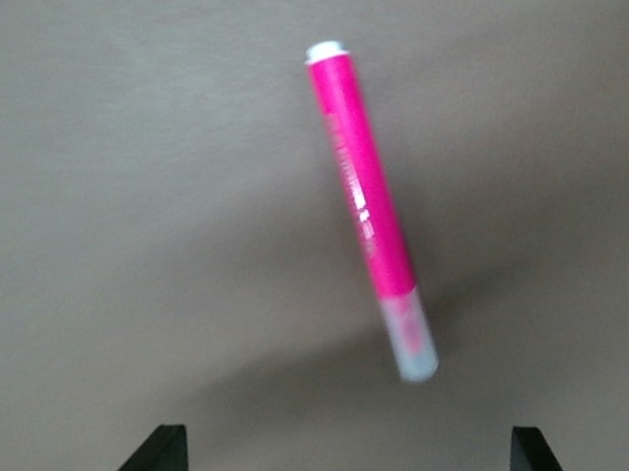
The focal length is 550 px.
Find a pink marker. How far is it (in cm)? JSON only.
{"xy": [332, 71], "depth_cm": 19.0}
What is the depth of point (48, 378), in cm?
20.1
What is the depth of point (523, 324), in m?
0.226
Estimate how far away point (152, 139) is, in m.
0.195
